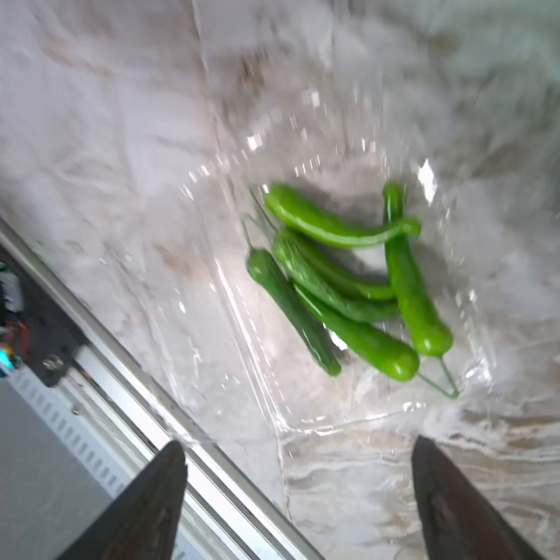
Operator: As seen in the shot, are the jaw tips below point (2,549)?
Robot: No.
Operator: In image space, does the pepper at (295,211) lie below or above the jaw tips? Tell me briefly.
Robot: The pepper at (295,211) appears above the jaw tips in the photo.
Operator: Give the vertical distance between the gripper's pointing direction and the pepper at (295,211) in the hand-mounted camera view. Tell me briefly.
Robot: You need 0.032 m up.
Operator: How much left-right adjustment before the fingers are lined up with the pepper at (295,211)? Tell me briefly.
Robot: Roughly 0.005 m left for the pepper at (295,211).
